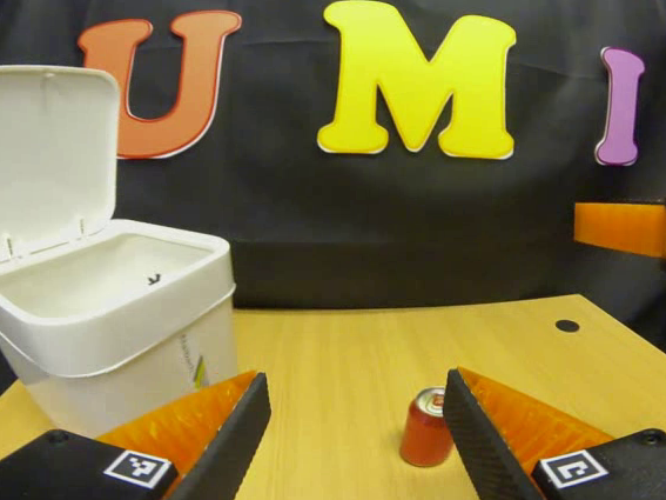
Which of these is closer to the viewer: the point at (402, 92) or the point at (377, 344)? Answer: Looks like the point at (402, 92).
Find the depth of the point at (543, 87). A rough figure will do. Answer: Somewhere near 555 mm.
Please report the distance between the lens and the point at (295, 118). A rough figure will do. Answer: 555 mm or so.
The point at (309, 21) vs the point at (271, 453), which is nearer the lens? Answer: The point at (271, 453) sits closer.
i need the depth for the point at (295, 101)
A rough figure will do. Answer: About 547 mm.
